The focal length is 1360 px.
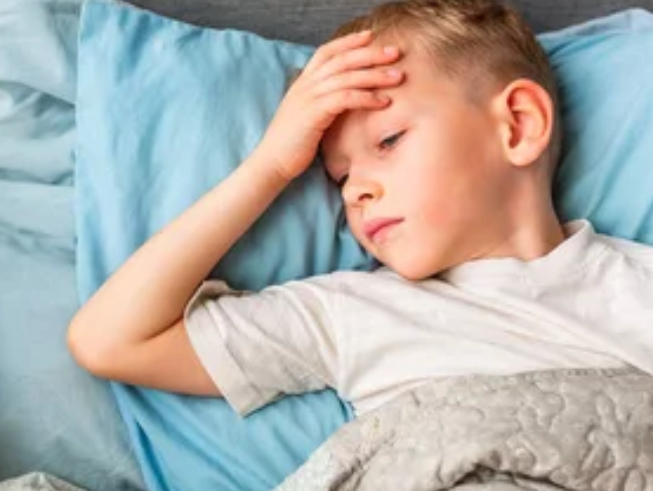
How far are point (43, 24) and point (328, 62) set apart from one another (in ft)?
1.02

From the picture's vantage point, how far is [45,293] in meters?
1.28

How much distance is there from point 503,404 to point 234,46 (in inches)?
18.6

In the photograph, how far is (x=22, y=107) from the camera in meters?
1.34

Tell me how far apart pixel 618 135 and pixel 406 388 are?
364 millimetres

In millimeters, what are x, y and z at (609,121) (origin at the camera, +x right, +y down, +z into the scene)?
(278, -123, 1378)

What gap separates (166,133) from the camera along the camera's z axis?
4.28 ft

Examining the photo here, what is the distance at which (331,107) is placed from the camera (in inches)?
47.6

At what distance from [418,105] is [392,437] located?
0.29m

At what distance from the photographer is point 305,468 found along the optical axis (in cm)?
115

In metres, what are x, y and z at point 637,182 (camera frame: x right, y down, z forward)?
(0.30, -0.06, 1.36)

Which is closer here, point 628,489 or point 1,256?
point 628,489

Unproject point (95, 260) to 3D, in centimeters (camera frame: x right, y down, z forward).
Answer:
(-22, 1, 127)

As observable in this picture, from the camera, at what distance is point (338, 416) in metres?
1.24

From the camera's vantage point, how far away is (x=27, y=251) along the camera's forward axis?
1311mm

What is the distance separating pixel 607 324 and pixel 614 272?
0.17 ft

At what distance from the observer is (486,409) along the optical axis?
112 centimetres

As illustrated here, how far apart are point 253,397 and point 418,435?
0.17m

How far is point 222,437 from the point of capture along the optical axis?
1218 millimetres
